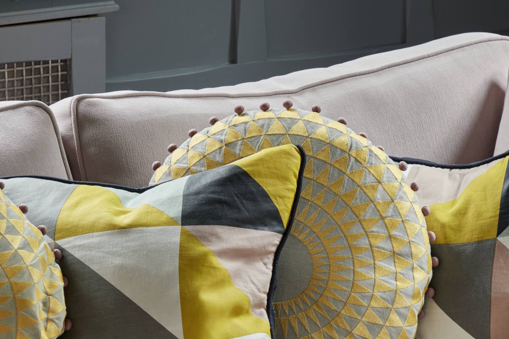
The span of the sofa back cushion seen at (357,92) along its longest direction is 0.84 m.
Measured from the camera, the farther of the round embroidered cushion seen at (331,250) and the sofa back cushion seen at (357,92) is the sofa back cushion.
